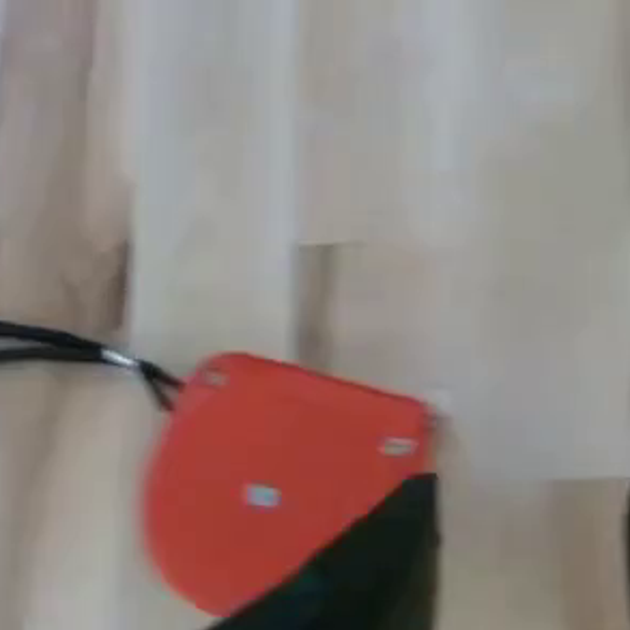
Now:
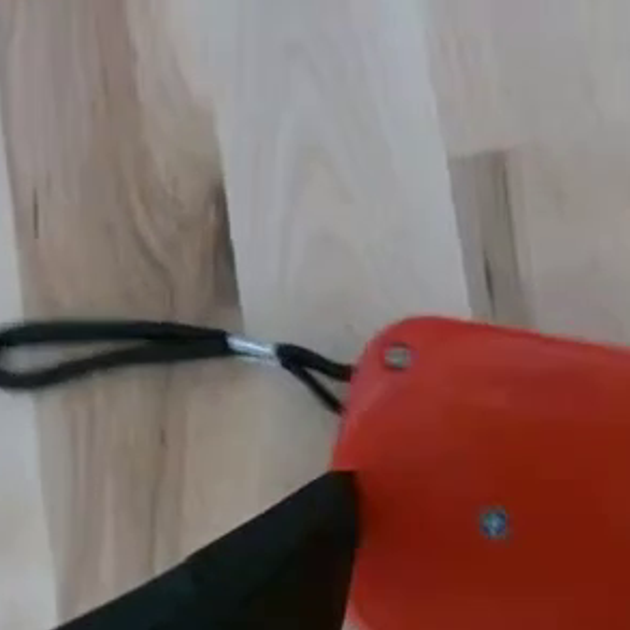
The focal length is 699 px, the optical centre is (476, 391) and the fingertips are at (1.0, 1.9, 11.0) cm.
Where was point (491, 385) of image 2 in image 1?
[276, 404]
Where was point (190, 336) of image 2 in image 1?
[76, 345]
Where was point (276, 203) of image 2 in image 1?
[167, 259]
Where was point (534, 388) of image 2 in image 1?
[305, 409]
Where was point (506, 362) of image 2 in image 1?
[288, 389]
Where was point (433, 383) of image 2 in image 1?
[236, 399]
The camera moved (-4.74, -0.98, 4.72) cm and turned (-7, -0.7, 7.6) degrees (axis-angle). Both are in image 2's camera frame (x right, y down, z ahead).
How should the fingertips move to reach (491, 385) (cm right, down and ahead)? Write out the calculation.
Match in image 1: (276, 404)
Lens distortion: small
Corrected for the turn = (276, 404) rotated by (7, 0.7, -7.6) degrees = (282, 345)
Disparity in x = 282 - 491 = -209 px
Pixels from centre = 282 - 476 = -194 px
Depth = (focal length * move right - pixels from centre * move ahead) / disparity = (699 * (-4.74) - (-194) * 4.72) / (-209) = (-3313.26 - (-915.68)) / (-209) = -2397.58 / (-209) = 11.5 cm
Right of the camera = (x - centre x) * depth / focal length = (491 - 476) * 11.5 / 699 = 0.2 cm
Down from the camera = (y - centre y) * depth / focal length = (385 - 391) * 11.5 / 699 = -0.1 cm
From the fingertips = (right, down, depth) - fingertips = (0.2, -0.1, 11.5) - (1.0, 1.9, 11.0) = (-0.8, -2.0, 0.5) cm
Between the fingers? maybe
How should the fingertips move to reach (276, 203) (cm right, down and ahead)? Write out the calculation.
Match in image 1: (167, 259)
Lens distortion: small
Corrected for the turn = (167, 259) rotated by (7, 0.7, -7.6) degrees = (148, 212)
Disparity in x = 148 - 276 = -128 px
Pixels from centre = 148 - 476 = -328 px
Depth = (focal length * move right - pixels from centre * move ahead) / disparity = (699 * (-4.74) - (-328) * 4.72) / (-128) = (-3313.26 - (-1548.16)) / (-128) = -1765.1 / (-128) = 13.8 cm
Right of the camera = (x - centre x) * depth / focal length = (276 - 476) * 13.8 / 699 = -3.9 cm
Down from the camera = (y - centre y) * depth / focal length = (203 - 391) * 13.8 / 699 = -3.7 cm
From the fingertips = (right, down, depth) - fingertips = (-3.9, -3.7, 13.8) - (1.0, 1.9, 11.0) = (-4.9, -5.6, 2.8) cm
Between the fingers? no
